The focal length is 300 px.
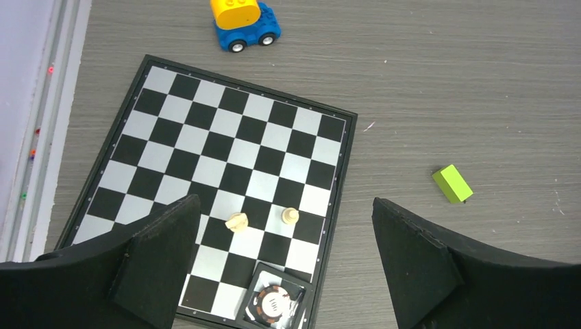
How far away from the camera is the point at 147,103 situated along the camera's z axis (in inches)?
16.03

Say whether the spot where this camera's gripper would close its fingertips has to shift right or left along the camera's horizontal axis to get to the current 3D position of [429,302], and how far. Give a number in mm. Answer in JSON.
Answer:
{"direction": "right", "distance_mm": 45}

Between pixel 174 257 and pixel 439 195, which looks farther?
pixel 439 195

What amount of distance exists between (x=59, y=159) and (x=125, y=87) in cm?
12.9

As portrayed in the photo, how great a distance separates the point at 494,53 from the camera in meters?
0.523

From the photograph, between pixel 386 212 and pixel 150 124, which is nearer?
pixel 386 212

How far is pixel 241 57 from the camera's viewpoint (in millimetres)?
460

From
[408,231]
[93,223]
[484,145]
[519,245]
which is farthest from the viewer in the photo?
[484,145]

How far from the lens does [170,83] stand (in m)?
0.421

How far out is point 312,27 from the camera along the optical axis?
49.2 cm

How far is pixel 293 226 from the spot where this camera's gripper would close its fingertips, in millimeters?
236

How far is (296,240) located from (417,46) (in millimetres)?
392

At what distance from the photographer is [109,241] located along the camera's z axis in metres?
0.086

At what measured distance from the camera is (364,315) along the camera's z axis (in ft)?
1.240

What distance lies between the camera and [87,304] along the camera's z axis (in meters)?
0.066

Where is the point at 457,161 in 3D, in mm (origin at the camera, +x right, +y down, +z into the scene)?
(257, -6, 454)

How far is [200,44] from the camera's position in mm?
457

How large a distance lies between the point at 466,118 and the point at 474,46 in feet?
0.488

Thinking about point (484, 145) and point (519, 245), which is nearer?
point (519, 245)

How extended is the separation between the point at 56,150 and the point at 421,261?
1.504 ft

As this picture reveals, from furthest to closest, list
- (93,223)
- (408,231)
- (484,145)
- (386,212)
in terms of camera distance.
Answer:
(484,145) > (93,223) > (386,212) > (408,231)

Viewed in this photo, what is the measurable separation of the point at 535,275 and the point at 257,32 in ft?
1.525

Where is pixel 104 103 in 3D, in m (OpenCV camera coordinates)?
(-0.262, -0.086, 0.413)

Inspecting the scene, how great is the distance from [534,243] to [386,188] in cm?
23.5

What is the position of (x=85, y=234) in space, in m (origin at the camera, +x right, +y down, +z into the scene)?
(-0.244, 0.082, 0.350)

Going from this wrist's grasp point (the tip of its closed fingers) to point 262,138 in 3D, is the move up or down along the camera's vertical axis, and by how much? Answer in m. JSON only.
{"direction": "up", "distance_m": 0.055}

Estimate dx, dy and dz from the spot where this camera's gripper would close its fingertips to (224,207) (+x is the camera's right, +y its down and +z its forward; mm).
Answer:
(-80, 35, 224)
